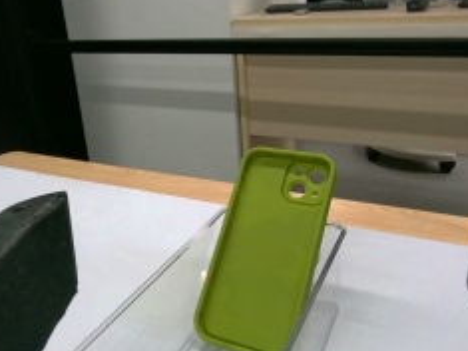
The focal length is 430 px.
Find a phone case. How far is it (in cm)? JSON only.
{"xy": [257, 284], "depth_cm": 30.9}
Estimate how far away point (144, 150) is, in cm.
188.1
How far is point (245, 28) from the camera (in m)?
1.44
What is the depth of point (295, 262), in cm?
30.7
